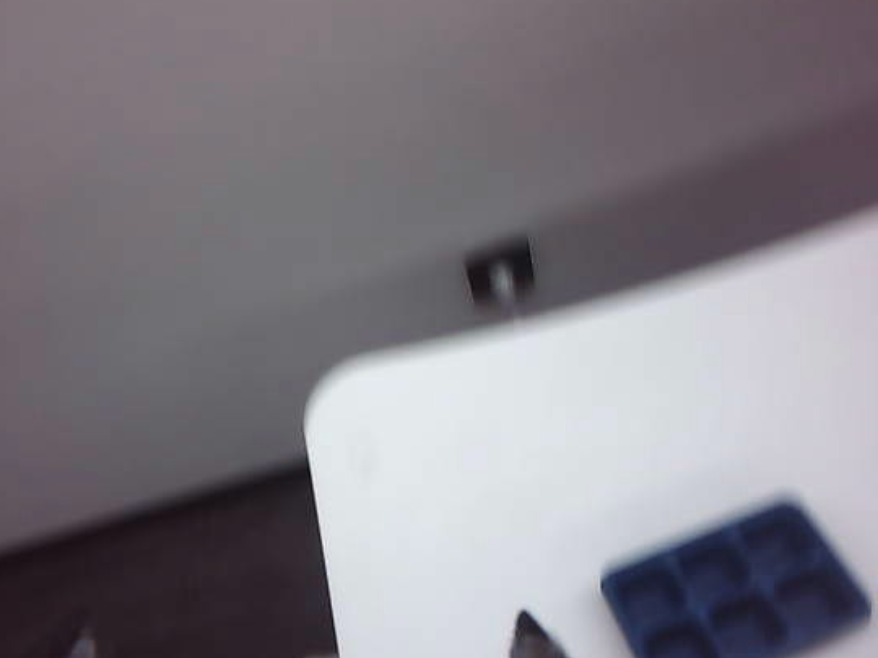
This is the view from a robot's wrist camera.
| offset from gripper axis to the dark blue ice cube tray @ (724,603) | 183 millimeters right / 218 millimeters down |
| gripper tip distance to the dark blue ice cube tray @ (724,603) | 345 millimeters |
